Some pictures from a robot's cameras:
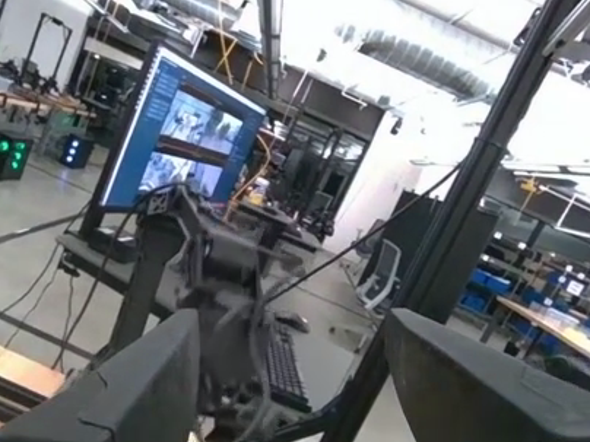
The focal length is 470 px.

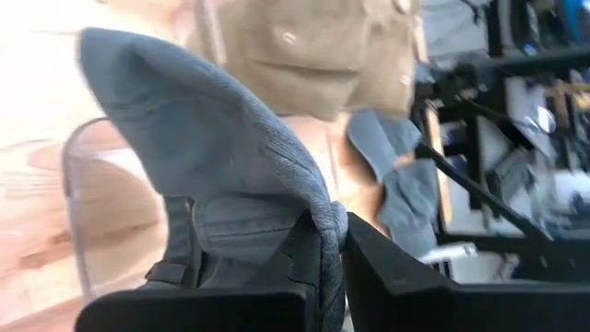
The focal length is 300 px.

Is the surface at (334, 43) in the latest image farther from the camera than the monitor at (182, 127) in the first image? No
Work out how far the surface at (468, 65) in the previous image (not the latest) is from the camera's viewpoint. 4.70 m
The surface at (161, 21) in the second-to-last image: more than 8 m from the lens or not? No
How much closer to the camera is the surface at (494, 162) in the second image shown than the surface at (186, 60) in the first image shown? 0.19 m
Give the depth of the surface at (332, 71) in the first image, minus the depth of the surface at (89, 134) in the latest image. 5.15 m
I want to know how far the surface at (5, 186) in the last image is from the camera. 0.24 m
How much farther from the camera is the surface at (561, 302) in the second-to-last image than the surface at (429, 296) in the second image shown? 5.32 m
